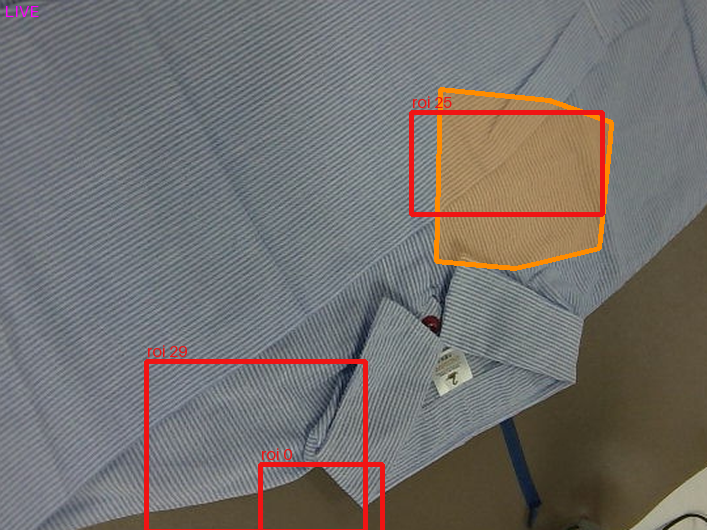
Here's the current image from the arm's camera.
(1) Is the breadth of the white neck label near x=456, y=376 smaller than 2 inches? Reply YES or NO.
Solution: YES.
